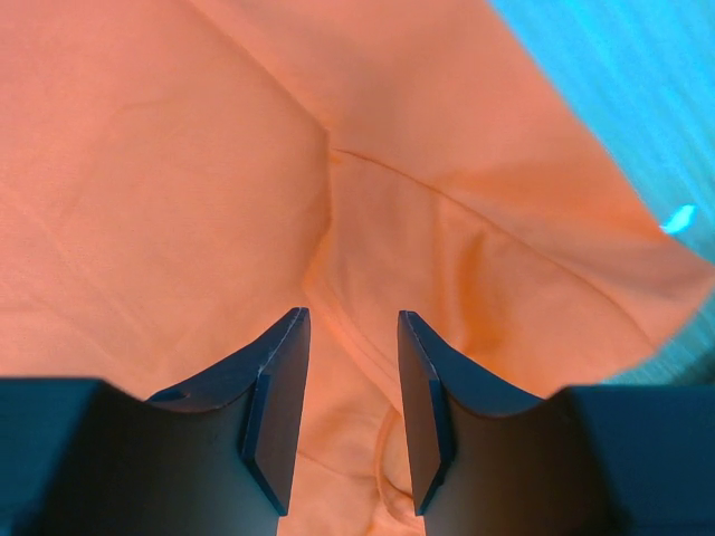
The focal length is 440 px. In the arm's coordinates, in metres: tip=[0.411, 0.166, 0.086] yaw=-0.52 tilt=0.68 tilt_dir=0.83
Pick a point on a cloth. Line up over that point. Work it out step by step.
Cloth: at (221, 164)
Where the gripper would land: (329, 275)
Error right in the image ≈ -0.048 m
Error up in the image ≈ 0.052 m
Image right, in the arm's axes = (cos(yaw), sin(yaw)) = (cos(-0.52), sin(-0.52)) = (0.868, -0.497)
Image up, in the arm's axes = (-sin(yaw), cos(yaw)) = (0.497, 0.868)
Move = error right × image right + error up × image up = -0.048 × (0.868, -0.497) + 0.052 × (0.497, 0.868) = (-0.016, 0.069) m
New position = tip + move = (0.411, 0.166) + (-0.016, 0.069) = (0.395, 0.235) m
Distance to move = √((-0.016)² + 0.069²) = 0.071 m
Lined up before the move (within 0.02 m)? 0.071 ≥ 0.02, so no
